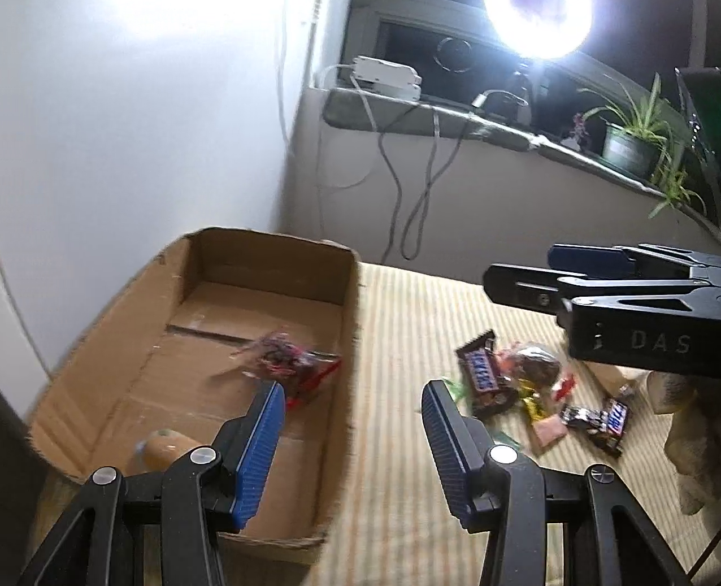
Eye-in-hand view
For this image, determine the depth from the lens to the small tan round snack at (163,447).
Approx. 170 millimeters
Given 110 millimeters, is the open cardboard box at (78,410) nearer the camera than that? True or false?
False
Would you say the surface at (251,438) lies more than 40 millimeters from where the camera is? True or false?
True
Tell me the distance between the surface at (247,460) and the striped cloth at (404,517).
Approx. 154 millimeters
